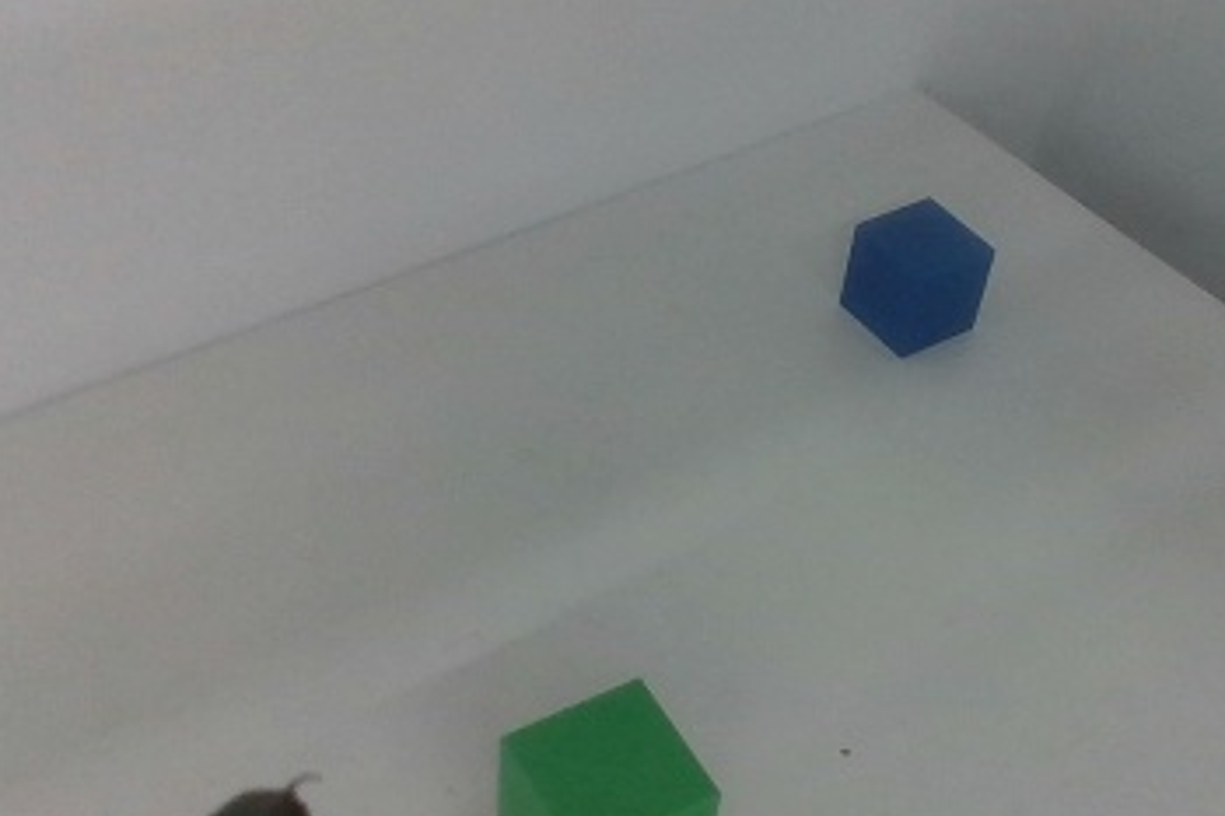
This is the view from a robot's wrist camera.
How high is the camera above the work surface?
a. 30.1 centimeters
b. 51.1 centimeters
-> b
